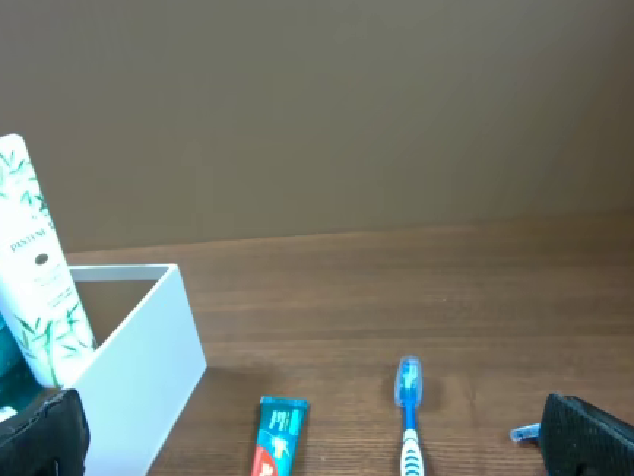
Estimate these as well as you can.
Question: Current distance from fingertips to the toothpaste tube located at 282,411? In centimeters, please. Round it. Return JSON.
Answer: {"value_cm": 26}

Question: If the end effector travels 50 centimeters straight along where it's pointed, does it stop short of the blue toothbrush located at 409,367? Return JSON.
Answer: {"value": false}

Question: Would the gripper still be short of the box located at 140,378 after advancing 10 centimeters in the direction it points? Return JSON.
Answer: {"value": true}

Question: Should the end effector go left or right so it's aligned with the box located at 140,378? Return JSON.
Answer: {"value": "left"}

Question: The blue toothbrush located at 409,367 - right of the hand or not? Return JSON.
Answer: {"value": true}

